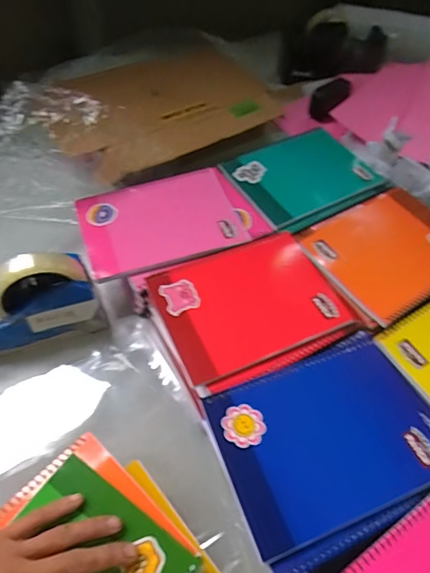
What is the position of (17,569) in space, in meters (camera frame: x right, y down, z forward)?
(-0.143, 0.204, 0.307)

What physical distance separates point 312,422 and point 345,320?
5.03 inches

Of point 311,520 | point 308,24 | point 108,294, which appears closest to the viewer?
point 311,520

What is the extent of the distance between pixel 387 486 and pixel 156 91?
2.100 ft

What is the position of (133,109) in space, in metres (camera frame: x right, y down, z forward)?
(-0.119, -0.259, 0.623)

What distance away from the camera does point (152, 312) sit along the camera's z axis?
19.85 inches

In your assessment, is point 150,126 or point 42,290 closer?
point 42,290

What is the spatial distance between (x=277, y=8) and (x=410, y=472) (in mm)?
1187

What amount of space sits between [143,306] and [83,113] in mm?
265

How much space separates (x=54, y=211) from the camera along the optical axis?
62.5 cm

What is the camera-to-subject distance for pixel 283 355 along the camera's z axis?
17.80 inches

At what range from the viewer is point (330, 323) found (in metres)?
0.479

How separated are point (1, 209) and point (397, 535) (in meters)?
0.621

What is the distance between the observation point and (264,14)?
45.00 inches

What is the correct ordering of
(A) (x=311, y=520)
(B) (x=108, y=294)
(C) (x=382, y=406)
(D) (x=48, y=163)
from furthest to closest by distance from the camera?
(D) (x=48, y=163) → (B) (x=108, y=294) → (C) (x=382, y=406) → (A) (x=311, y=520)

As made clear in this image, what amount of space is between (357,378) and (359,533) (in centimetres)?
14.1

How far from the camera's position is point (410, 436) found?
1.318 feet

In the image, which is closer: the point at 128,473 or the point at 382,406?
the point at 128,473

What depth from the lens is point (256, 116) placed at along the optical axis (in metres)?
0.675

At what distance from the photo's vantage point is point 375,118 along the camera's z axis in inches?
30.59

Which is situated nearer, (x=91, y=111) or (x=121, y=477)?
(x=121, y=477)

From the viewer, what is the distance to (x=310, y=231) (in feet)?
1.819

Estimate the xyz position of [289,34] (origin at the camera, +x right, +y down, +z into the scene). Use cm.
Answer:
(14.3, -48.4, 81.8)
